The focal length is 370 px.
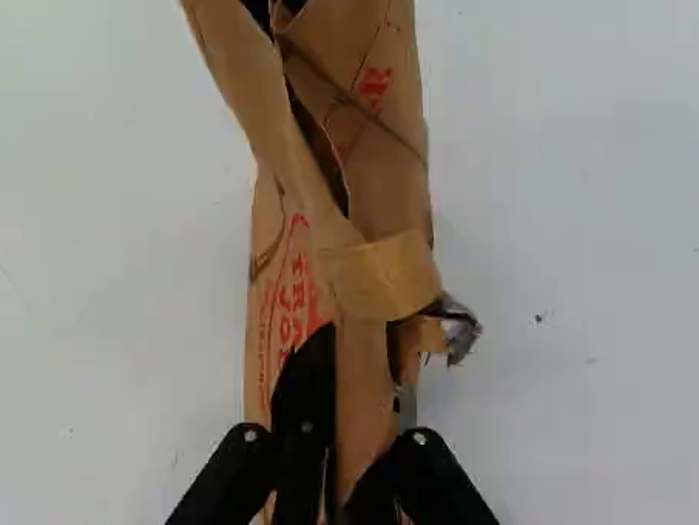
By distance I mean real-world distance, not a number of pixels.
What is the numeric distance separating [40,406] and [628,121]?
0.741 meters

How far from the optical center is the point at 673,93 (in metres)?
0.425

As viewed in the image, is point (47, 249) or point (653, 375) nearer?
point (47, 249)

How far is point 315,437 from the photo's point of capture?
4.80 inches

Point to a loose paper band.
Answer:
(381, 277)

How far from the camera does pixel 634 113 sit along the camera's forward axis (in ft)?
1.390

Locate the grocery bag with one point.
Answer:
[381, 173]

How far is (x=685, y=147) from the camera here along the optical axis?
0.429 m

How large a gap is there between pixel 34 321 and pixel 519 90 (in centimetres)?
59.7

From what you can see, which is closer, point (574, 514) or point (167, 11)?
point (167, 11)

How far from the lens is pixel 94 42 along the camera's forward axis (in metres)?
0.384

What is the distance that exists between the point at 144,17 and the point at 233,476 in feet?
1.522

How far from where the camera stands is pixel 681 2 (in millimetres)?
421

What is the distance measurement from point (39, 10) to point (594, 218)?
2.115 feet

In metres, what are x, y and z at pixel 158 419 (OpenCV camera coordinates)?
(-0.222, 0.183, 0.407)

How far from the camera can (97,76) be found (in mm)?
386

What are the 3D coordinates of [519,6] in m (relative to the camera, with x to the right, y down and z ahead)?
(0.180, -0.272, 0.411)

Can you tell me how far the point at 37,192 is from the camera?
38.8 cm
